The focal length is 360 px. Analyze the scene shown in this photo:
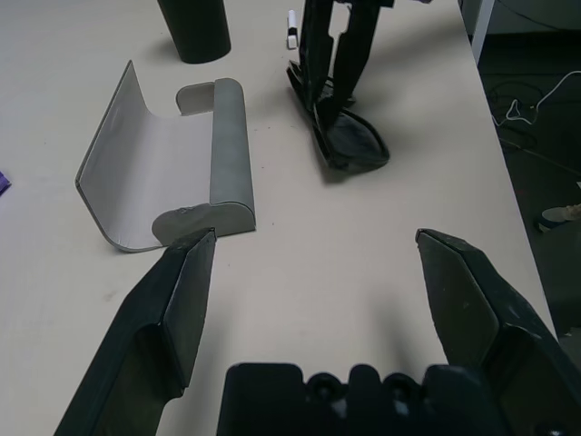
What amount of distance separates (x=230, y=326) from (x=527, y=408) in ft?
0.394

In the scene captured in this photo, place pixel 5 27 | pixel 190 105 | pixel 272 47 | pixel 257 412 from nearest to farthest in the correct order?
pixel 257 412 < pixel 190 105 < pixel 272 47 < pixel 5 27

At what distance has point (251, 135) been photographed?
0.886ft

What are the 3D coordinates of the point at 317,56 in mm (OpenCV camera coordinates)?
(16, -103, 228)

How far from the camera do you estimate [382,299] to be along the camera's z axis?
164 mm

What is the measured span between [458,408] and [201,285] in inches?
2.95

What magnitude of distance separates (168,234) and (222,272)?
3.9 cm

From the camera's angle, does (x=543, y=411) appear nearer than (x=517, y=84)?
Yes

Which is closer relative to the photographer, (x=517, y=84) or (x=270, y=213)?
(x=270, y=213)

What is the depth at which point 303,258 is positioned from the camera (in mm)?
186

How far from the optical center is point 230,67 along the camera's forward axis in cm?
36.4

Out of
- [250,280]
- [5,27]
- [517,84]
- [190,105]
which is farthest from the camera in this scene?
[517,84]

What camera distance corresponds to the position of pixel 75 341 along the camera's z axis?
16.8cm

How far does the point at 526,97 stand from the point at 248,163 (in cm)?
177.0

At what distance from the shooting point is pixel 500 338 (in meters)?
0.075

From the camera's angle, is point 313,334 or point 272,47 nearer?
point 313,334

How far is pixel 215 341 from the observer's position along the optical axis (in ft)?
0.524

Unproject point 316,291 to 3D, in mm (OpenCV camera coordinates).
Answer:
(12, 35, 172)

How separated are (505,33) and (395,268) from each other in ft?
7.277

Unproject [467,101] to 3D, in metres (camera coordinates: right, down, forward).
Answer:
(0.133, -0.088, 0.269)

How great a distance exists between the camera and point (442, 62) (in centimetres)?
31.8

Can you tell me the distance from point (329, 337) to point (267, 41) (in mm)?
357

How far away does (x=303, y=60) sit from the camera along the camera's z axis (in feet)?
0.771
